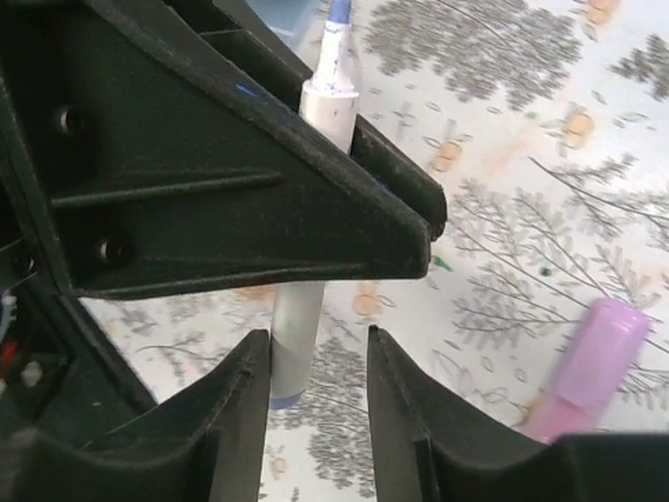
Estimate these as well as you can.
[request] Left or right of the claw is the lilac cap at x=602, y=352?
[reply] That's right.
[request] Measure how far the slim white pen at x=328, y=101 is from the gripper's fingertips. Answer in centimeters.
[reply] About 6.6 centimetres from the slim white pen at x=328, y=101.
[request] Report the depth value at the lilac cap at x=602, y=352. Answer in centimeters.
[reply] 21.2 centimetres.
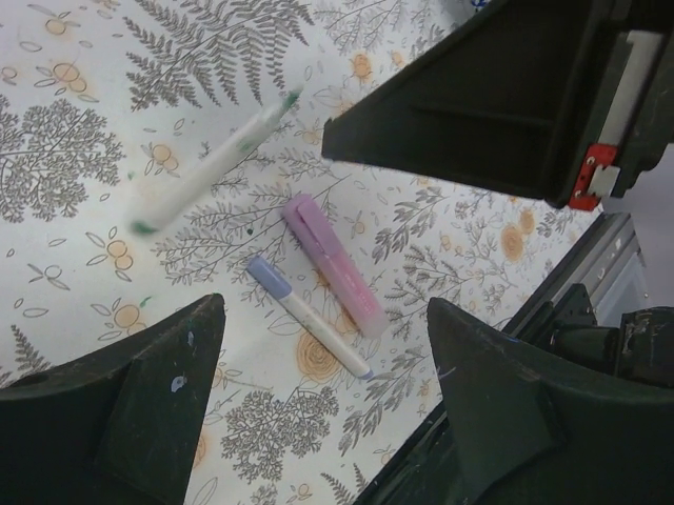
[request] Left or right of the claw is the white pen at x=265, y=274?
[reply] That's left.
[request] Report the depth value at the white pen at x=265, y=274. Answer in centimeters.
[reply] 25.9 centimetres.
